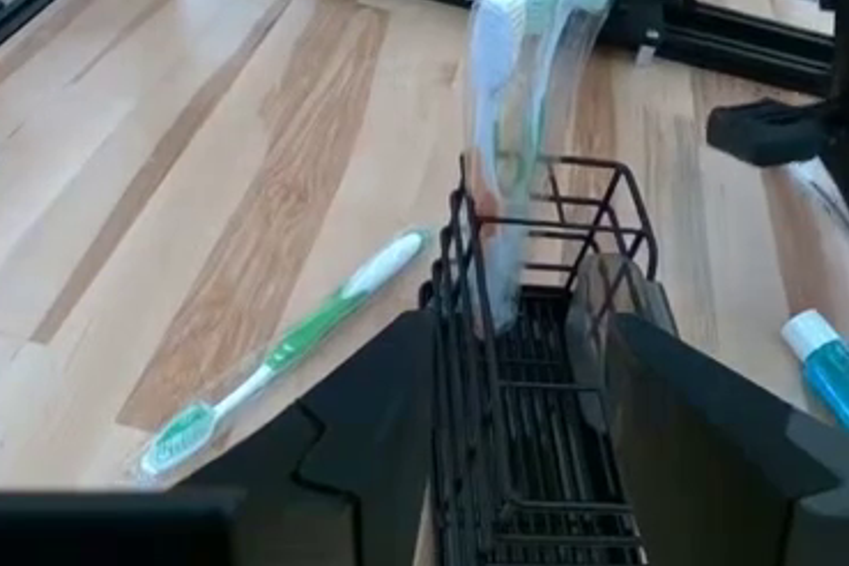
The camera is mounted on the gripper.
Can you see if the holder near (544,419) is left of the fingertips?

No.

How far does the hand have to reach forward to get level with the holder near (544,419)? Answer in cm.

18.0 cm.

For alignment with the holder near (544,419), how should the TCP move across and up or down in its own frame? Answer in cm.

3.1 cm to the right; 14.3 cm down.

